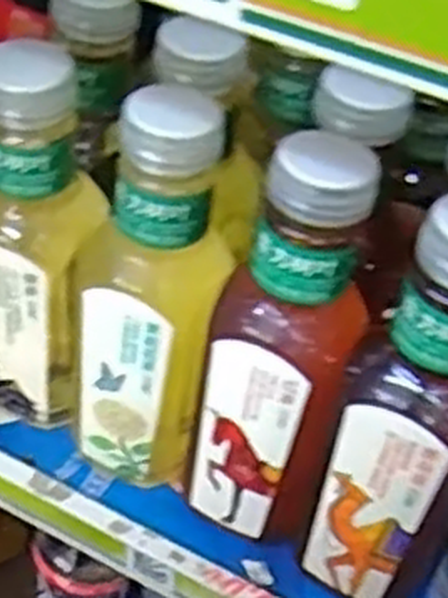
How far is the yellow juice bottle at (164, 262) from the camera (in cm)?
44.9
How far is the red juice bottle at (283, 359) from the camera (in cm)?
43.0
